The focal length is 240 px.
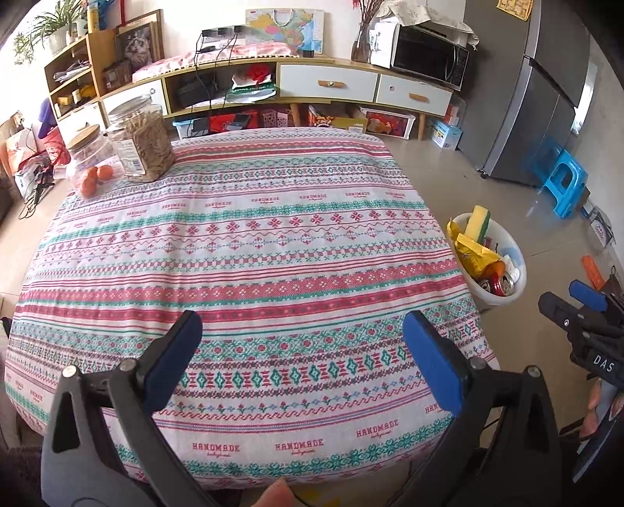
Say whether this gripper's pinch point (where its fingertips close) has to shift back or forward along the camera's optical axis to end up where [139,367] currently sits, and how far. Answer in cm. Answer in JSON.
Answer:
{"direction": "back", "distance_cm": 6.9}

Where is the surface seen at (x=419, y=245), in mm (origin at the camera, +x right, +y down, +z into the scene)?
(160, 1, 300)

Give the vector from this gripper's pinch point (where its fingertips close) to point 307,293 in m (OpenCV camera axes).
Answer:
(0.006, 0.015, 0.118)

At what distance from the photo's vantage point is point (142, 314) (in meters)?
0.210

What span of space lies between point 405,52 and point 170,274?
1224mm

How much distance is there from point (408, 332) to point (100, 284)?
1.107 feet

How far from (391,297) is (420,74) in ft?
3.859

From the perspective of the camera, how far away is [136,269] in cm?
24.5

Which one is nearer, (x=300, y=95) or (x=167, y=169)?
(x=167, y=169)

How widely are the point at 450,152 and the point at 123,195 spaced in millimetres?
1591

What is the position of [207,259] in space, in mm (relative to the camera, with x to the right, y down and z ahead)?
(-112, 17, 269)

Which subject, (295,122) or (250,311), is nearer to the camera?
(250,311)

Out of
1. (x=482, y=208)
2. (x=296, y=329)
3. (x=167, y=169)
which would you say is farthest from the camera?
(x=167, y=169)

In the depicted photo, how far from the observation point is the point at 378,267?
0.271m

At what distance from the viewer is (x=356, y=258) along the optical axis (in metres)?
0.278

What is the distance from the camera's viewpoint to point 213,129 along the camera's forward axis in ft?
3.237

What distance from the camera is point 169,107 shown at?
2.833 feet

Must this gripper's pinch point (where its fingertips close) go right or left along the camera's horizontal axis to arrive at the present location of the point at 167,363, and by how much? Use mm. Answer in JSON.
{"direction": "left", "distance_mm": 51}

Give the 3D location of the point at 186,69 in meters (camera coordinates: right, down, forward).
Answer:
(-0.511, -0.781, 0.757)

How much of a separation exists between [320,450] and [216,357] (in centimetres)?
12.8

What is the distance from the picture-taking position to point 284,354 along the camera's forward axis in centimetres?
20.5

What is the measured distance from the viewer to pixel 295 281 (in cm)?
25.6

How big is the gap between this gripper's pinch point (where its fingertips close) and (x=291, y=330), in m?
0.102

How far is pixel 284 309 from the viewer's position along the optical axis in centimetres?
23.5

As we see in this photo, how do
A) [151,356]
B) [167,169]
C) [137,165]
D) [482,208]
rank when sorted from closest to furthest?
1. [151,356]
2. [482,208]
3. [137,165]
4. [167,169]

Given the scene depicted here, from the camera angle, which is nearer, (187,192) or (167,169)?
(187,192)

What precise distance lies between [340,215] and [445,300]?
180mm
